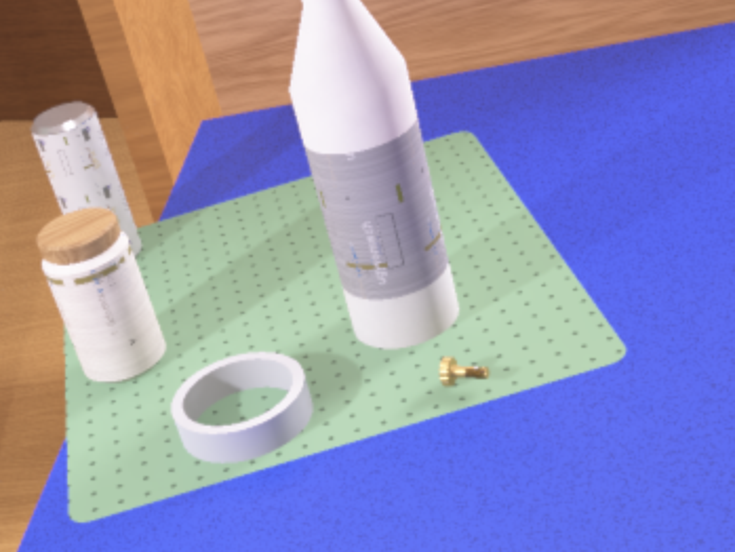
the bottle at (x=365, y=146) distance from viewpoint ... 0.893 m
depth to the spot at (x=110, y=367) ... 0.996 m
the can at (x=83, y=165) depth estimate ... 1.121 m
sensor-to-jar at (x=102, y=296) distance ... 0.969 m
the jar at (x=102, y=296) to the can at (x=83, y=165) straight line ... 0.188 m
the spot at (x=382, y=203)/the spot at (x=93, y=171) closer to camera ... the spot at (x=382, y=203)
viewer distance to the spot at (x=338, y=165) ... 0.902 m
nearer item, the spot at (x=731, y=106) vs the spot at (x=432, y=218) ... the spot at (x=432, y=218)
